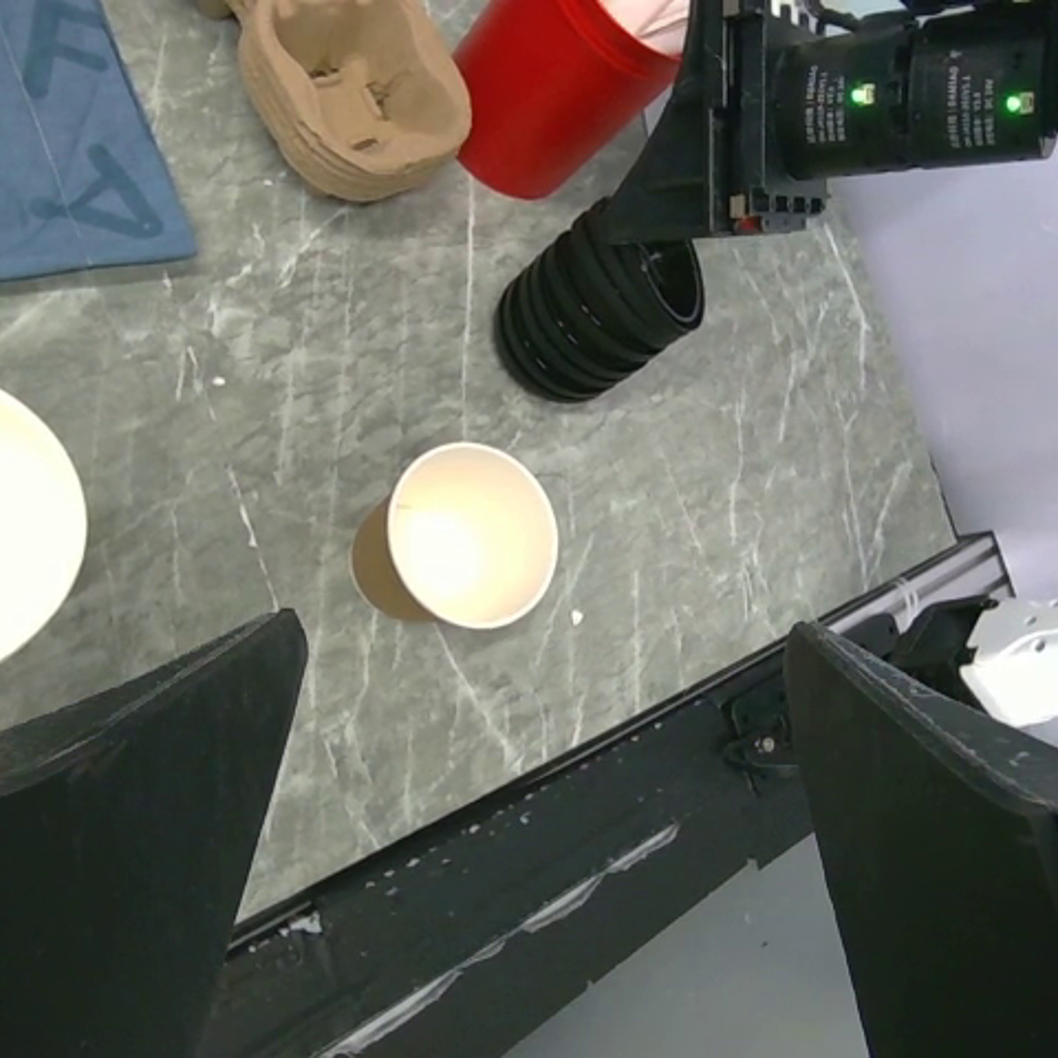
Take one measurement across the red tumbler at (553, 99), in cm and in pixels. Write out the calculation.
Actual size ≈ 10.1 cm
Edges: (468, 36), (607, 140)
Apparent size = √((607 - 468)² + (140 - 36)²) = 174 px
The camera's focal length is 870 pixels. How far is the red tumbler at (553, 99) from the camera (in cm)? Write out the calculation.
Depth = focal length × actual size / apparent size = 870 × 10.1 / 174 = 50.5 cm
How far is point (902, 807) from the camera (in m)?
0.097
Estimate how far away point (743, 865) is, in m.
0.573
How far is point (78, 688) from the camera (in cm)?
38.1
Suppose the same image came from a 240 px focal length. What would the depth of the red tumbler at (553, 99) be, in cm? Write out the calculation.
Depth = focal length × actual size / apparent size = 240 × 10.1 / 174 = 13.9 cm
